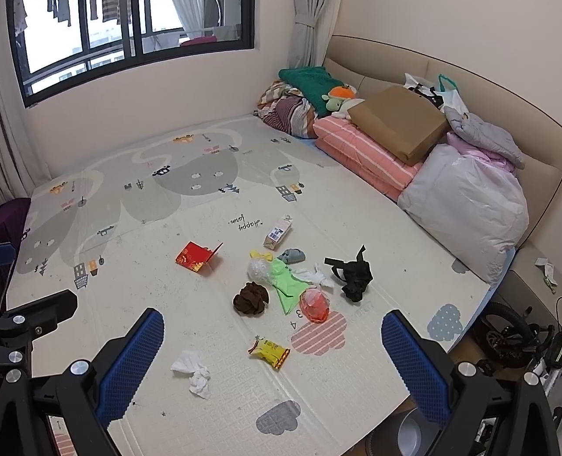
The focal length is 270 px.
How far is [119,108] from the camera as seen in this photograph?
49.81 inches

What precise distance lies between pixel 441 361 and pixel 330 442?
53.8cm

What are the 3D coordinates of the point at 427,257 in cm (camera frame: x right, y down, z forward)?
(51.7, 10.0, 84.6)

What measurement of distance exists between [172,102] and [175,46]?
409 mm

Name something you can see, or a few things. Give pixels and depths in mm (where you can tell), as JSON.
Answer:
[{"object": "mat", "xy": [194, 446], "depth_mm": 406}, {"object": "tissue", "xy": [194, 372], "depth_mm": 535}, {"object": "grey bin", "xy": [408, 437]}]

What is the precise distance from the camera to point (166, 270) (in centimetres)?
74.7

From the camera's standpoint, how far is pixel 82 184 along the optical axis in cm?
108.6

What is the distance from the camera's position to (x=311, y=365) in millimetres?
575

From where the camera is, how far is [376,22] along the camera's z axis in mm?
1273

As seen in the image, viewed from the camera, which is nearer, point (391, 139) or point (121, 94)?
point (391, 139)

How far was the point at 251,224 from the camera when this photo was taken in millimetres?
913

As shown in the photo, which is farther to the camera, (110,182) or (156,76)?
(156,76)

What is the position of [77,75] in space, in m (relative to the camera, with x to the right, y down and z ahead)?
(-1.158, -0.901, 1.032)

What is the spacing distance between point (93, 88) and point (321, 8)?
1.518 metres

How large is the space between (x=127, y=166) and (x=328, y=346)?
1.242m

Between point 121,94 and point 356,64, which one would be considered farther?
point 356,64

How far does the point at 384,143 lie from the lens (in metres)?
1.019

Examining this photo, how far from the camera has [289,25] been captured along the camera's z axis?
1442 millimetres
